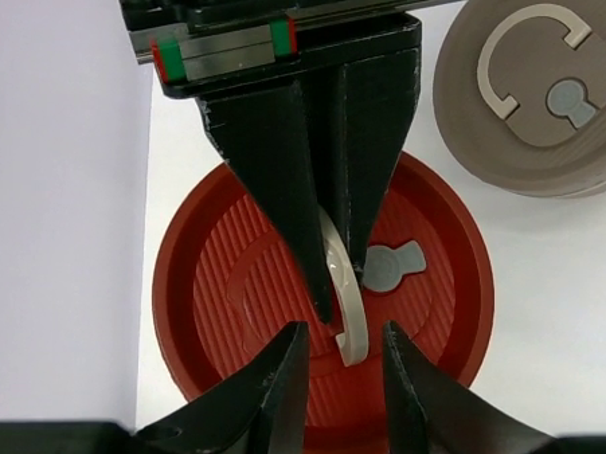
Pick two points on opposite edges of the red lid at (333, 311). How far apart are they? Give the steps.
Real size ≈ 11.3 cm
Edges: (155, 322), (492, 303)
Size in the image = sqrt((492 - 155)^2 + (322 - 303)^2) = 338 px
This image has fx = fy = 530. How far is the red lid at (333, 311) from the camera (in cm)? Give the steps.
Distance = focal length * real size / size in the image = 530 * 11.3 / 338 = 17.7 cm
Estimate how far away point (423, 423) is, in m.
0.077
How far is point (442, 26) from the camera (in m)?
0.348
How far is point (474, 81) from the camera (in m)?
0.271
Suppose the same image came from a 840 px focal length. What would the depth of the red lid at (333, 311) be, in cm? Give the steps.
Distance = focal length * real size / size in the image = 840 * 11.3 / 338 = 28.1 cm
